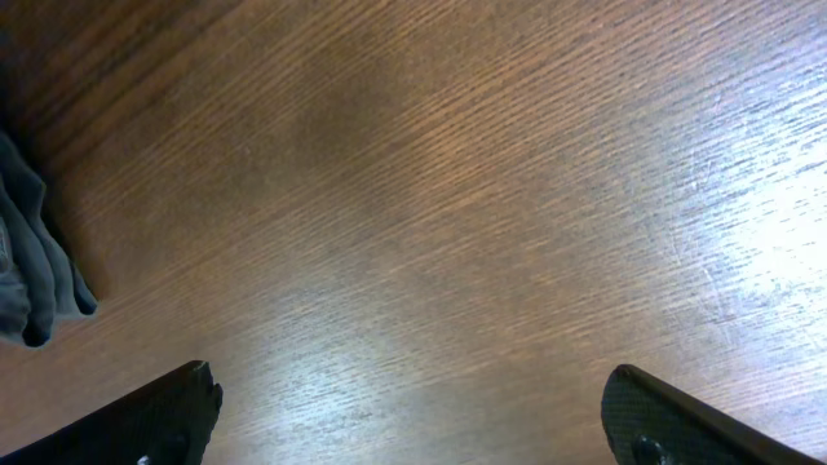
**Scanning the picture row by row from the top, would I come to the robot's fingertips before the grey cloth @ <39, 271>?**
No.

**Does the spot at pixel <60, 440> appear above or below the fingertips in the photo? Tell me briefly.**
The spot at pixel <60, 440> appears below the fingertips in the photo.

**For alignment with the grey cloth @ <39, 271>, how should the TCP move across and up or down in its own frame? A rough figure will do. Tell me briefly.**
It's 0.20 metres left and 0.04 metres down.

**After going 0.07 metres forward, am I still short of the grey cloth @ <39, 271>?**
yes

